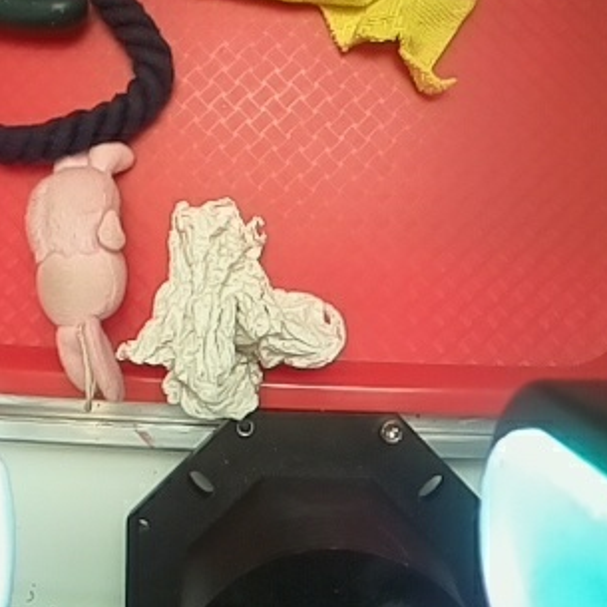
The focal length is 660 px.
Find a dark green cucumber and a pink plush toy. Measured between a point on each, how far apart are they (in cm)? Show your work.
Dark green cucumber: pixel (6, 0), depth: about 28.0 cm
Pink plush toy: pixel (78, 247), depth: about 25.6 cm
Offset in the image plane: about 11.1 cm
Depth offset = 28.0 - 25.6 = 2.4 cm
Distance = sqrt(offset in the image plane^2 + depth offset^2) = sqrt(11.1^2 + 2.4^2) = 11.4 cm
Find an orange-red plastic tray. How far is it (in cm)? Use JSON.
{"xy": [552, 259], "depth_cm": 28.5}
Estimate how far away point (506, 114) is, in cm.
29.1
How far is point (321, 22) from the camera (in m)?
0.296
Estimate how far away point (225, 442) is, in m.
0.272
